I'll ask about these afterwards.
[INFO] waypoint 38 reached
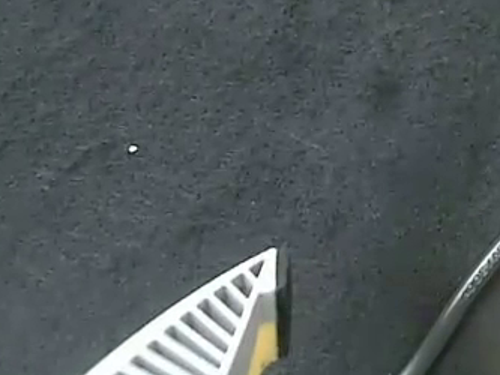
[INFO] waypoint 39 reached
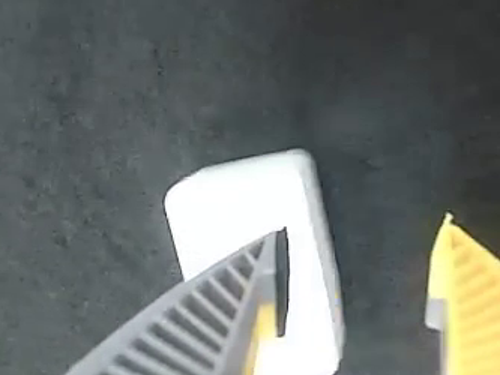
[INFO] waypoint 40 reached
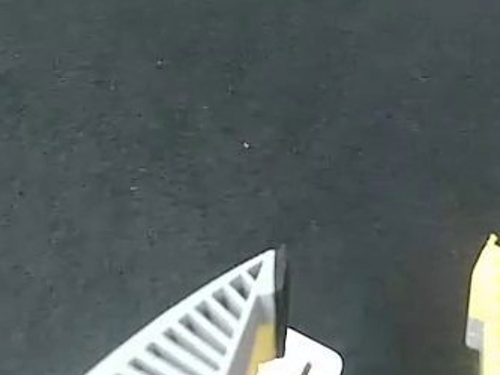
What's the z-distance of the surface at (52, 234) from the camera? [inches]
It's roughly 9.5 inches from the lens.
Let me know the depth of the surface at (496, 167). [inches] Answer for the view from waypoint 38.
Around 6.4 inches.
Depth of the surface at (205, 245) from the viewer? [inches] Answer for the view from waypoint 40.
That's 9.4 inches.
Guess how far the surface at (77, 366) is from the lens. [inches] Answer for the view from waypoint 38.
It's about 6.7 inches away.
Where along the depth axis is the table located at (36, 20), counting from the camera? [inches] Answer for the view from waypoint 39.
About 6.4 inches from the camera.
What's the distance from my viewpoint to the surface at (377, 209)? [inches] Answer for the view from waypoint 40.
Its depth is about 9.7 inches.
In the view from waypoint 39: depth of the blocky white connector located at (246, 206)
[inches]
The blocky white connector located at (246, 206) sits about 5.7 inches away.
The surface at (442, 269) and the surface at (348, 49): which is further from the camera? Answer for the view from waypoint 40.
The surface at (348, 49), I'd say.
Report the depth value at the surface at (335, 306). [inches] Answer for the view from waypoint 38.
Estimated at 6.4 inches.
